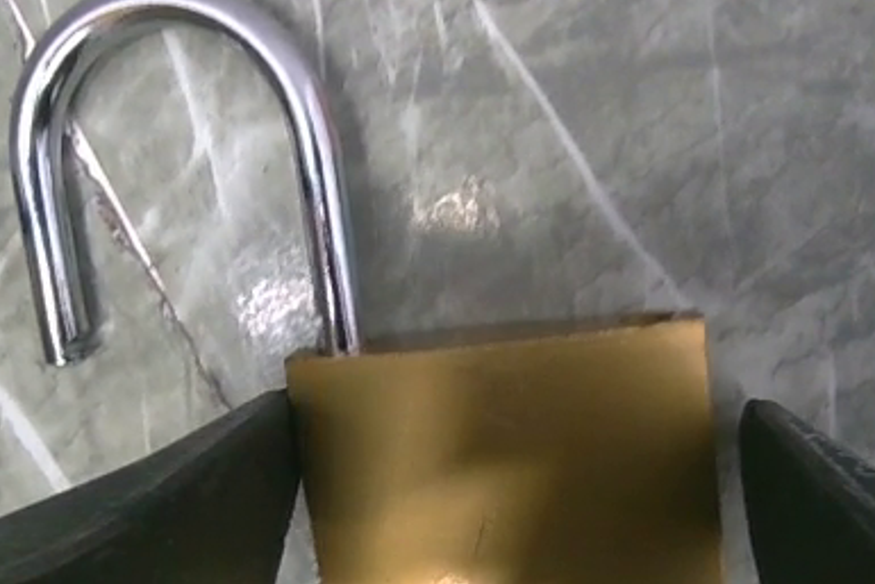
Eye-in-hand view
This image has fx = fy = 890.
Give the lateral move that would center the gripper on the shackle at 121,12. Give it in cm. 6.5 left
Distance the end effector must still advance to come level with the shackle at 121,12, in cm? 4.5
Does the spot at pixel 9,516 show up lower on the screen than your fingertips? yes
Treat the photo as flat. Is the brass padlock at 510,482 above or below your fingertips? below
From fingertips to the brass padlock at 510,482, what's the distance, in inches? 0.6
